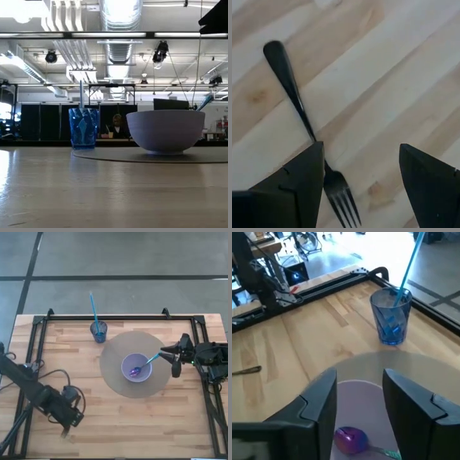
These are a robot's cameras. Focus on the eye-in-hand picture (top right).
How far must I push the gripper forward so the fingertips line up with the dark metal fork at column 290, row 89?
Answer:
3.8 in from the fingertips.
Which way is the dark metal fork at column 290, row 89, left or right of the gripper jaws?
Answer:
The answer is left.
